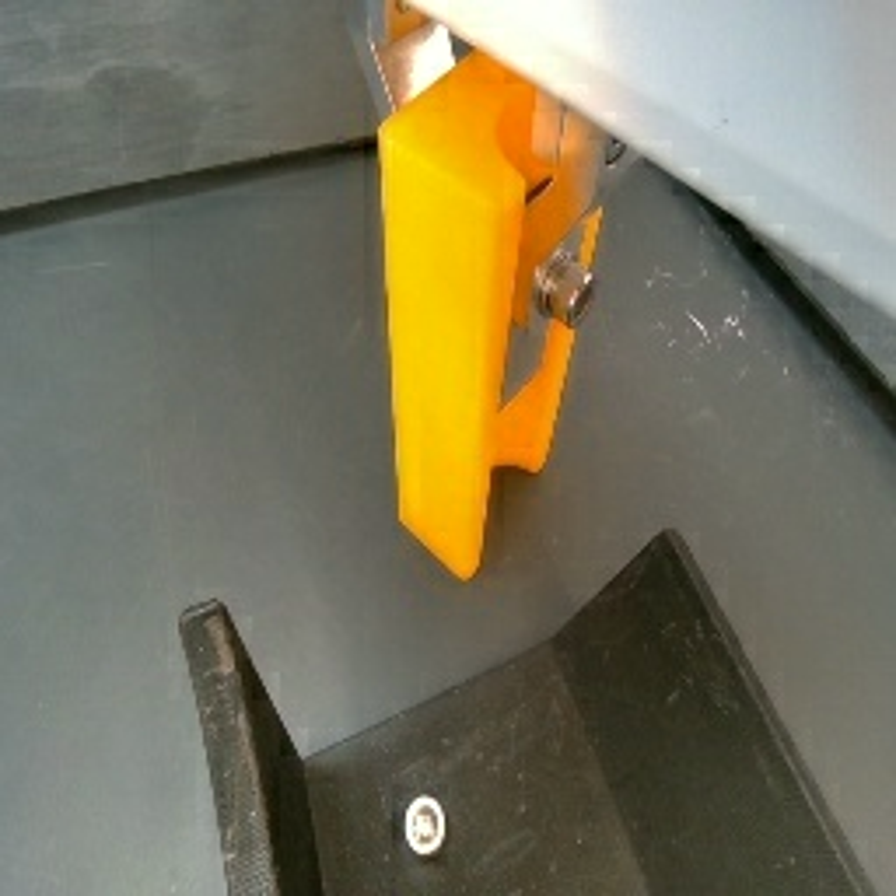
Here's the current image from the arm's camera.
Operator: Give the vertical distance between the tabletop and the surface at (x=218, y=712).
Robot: 3 inches.
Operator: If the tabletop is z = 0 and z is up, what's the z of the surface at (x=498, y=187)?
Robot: 4 inches.
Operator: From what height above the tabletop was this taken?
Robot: 6 inches.
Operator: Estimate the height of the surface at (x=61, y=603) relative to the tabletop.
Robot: 0 inches.
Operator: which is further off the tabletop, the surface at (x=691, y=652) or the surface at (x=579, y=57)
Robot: The surface at (x=579, y=57).
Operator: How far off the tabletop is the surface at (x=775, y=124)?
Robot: 5 inches.
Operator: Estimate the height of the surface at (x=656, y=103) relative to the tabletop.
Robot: 5 inches.
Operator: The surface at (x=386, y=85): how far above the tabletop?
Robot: 4 inches.
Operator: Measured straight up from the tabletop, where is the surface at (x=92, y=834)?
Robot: 0 inches.
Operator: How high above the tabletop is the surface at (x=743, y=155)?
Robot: 5 inches.
